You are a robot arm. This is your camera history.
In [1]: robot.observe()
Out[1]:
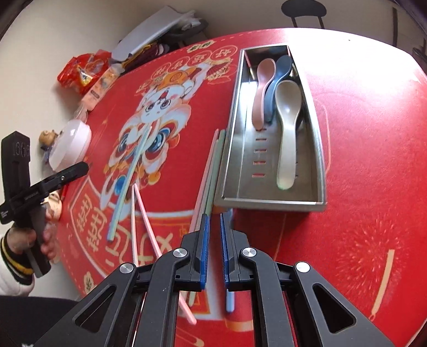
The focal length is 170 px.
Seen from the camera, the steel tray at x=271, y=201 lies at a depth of 13.1cm.
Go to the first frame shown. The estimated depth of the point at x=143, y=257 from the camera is 20.4cm.
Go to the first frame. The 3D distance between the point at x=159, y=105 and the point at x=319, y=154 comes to 33.0cm.
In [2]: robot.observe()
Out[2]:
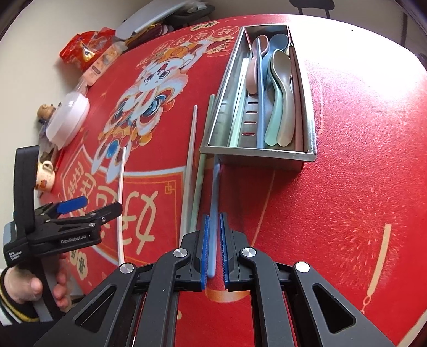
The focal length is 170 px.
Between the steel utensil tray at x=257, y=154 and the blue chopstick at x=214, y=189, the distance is 6.2cm.
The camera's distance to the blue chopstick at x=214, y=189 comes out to 17.1cm.
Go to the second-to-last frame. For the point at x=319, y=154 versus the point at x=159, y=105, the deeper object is the point at x=159, y=105.
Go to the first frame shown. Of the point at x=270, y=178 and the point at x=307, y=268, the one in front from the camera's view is the point at x=307, y=268.
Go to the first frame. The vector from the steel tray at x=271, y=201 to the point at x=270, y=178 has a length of 5.4cm.
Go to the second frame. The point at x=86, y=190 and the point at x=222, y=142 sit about 29.1cm from each other.
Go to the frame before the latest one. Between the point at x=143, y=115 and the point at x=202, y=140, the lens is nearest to the point at x=202, y=140.
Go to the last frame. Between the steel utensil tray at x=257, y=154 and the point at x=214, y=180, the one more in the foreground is the steel utensil tray at x=257, y=154.
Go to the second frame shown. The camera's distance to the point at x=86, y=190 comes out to 27.3cm.
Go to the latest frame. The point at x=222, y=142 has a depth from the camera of 17.0cm.
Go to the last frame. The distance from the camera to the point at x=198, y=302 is 13.4cm.
